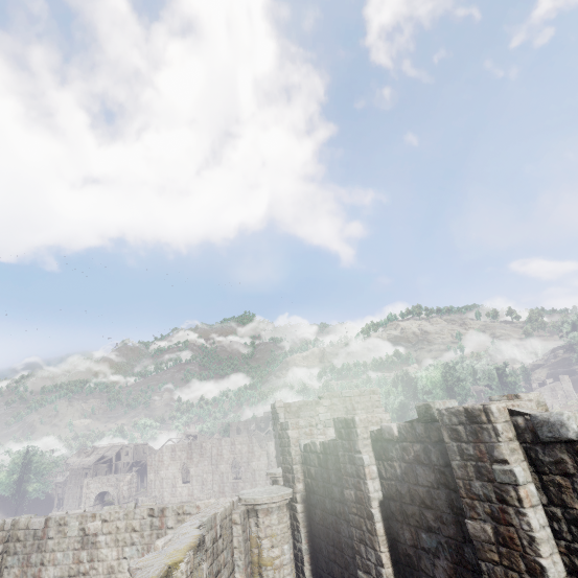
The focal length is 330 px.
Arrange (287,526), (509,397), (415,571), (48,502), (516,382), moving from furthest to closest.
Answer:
1. (48,502)
2. (516,382)
3. (287,526)
4. (415,571)
5. (509,397)

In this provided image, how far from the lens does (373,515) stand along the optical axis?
8683 millimetres

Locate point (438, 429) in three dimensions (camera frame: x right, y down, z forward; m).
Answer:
(3.37, 3.24, 7.57)

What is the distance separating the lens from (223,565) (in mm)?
10012

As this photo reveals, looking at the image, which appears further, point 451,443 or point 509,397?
point 509,397

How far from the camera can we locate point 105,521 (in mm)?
12369

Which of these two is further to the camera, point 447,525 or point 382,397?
point 382,397

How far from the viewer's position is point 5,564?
1222 cm

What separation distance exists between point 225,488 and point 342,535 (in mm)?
43939

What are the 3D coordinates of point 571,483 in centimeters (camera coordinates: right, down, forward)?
(444, 312, 532)

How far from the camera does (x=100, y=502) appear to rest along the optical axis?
51035mm

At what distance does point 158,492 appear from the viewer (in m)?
49.2

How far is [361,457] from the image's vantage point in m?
9.28

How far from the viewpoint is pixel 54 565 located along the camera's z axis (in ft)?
39.3

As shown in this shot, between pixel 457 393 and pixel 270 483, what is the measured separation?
32811 millimetres

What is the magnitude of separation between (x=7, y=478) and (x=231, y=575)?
235ft

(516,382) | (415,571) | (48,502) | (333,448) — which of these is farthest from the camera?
(48,502)

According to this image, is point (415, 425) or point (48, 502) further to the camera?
point (48, 502)

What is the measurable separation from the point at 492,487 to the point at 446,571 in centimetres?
278

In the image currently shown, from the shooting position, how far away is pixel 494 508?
5.93 m

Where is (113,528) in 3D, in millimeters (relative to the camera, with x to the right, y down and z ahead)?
(-6747, 9272, 12219)

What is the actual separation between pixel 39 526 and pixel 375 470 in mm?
13499

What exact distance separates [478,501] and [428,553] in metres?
2.55
